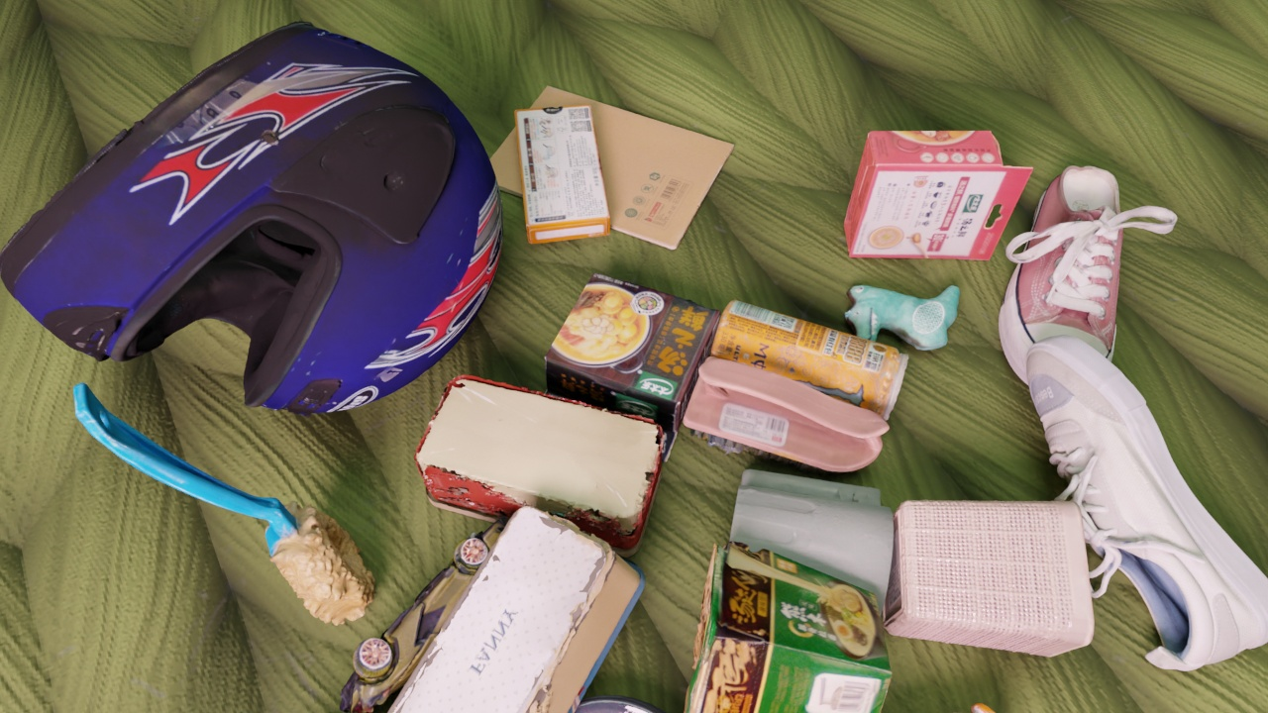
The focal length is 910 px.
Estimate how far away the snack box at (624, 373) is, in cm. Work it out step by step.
Edges: (718, 312), (664, 455)
Physical size parallel to the image plane: about 12.2 cm
Size in the image = sqrt((718 - 664)^2 + (455 - 312)^2) = 153 px
Depth = focal length * physical size / size in the image = 910 * 12.2 / 153 = 72.6 cm
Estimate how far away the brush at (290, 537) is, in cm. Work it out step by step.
Edges: (80, 384), (364, 614)
Physical size parallel to the image plane: about 22.2 cm
Size in the image = sqrt((364 - 80)^2 + (614 - 384)^2) = 365 px
Depth = focal length * physical size / size in the image = 910 * 22.2 / 365 = 55.3 cm
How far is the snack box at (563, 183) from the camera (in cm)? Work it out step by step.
Edges: (555, 107), (570, 239)
Physical size parallel to the image plane: about 12.4 cm
Size in the image = sqrt((570 - 555)^2 + (239 - 107)^2) = 133 px
Depth = focal length * physical size / size in the image = 910 * 12.4 / 133 = 84.8 cm
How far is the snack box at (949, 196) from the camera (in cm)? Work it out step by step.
Edges: (850, 193), (1022, 192)
Physical size parallel to the image plane: about 14.7 cm
Size in the image = sqrt((1022 - 850)^2 + (193 - 192)^2) = 172 px
Depth = focal length * physical size / size in the image = 910 * 14.7 / 172 = 77.8 cm
